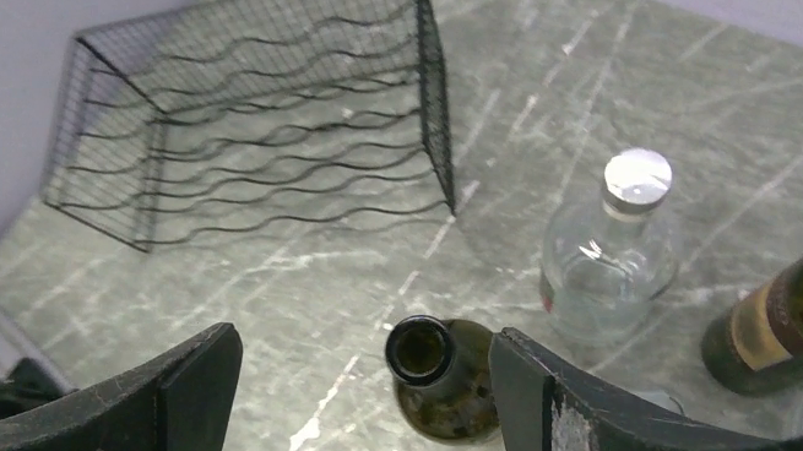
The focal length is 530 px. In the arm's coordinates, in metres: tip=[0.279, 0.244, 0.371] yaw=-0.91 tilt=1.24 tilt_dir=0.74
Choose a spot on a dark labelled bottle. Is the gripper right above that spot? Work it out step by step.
Dark labelled bottle: pixel (438, 348)
Where the gripper would land: (412, 378)
Error right in the image ≈ 0.010 m
Error up in the image ≈ 0.011 m
Image right, in the arm's axes = (cos(yaw), sin(yaw)) = (cos(-0.91), sin(-0.91)) = (0.614, -0.790)
Image up, in the arm's axes = (-sin(yaw), cos(yaw)) = (0.790, 0.614)
Move = error right · image right + error up · image up = 0.010 · (0.614, -0.790) + 0.011 · (0.790, 0.614) = (0.015, -0.001) m
New position = tip + move = (0.279, 0.244) + (0.015, -0.001) = (0.294, 0.243) m
Length of the move = √(0.015² + (-0.001)²) = 0.015 m
Lined up (within 0.02 m)? 0.015 < 0.02, so yes
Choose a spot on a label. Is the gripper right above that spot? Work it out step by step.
Label: pixel (766, 338)
Where the gripper would land: (412, 378)
Error right in the image ≈ 0.191 m
Error up in the image ≈ 0.040 m
Image right, in the arm's axes = (cos(yaw), sin(yaw)) = (cos(-0.91), sin(-0.91)) = (0.614, -0.790)
Image up, in the arm's axes = (-sin(yaw), cos(yaw)) = (0.790, 0.614)
Move = error right · image right + error up · image up = 0.191 · (0.614, -0.790) + 0.040 · (0.790, 0.614) = (0.149, -0.126) m
New position = tip + move = (0.279, 0.244) + (0.149, -0.126) = (0.428, 0.118) m
Length of the move = √(0.149² + (-0.126)²) = 0.195 m
Lined up (within 0.02 m)? 0.195 ≥ 0.02, so no
